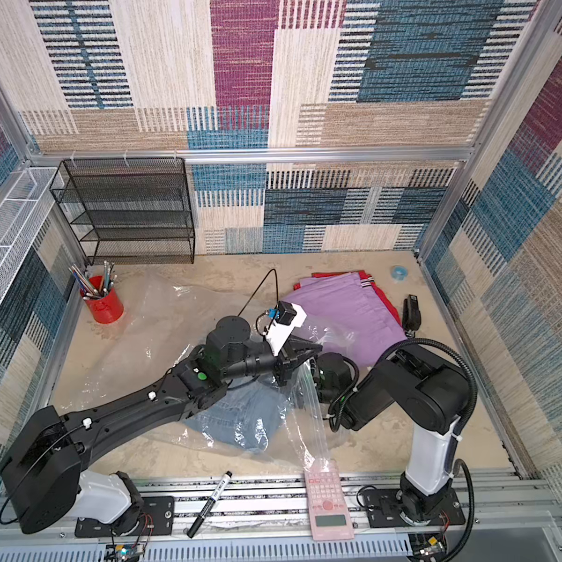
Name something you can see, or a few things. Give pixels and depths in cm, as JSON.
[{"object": "red folded trousers", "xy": [364, 277], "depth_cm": 110.0}, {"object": "pink calculator", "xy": [330, 515], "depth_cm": 74.2}, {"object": "red pen cup", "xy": [106, 307], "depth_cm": 101.5}, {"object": "black wire mesh shelf", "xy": [126, 210], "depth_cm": 111.8}]
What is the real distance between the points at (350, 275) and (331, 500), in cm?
61.8
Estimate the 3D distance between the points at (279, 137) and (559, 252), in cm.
67.4
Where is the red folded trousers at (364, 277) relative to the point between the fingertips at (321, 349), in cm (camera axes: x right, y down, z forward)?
23.2, -15.5, 42.2
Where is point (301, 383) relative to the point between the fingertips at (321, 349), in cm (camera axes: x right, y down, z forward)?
-3.3, 7.0, 1.9
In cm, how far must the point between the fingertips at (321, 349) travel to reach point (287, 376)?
9.8
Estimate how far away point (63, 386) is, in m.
0.96
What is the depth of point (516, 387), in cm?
86.0
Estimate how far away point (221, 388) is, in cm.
58.4
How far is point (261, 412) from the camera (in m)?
0.84
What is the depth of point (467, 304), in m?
1.04
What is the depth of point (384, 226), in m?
1.19
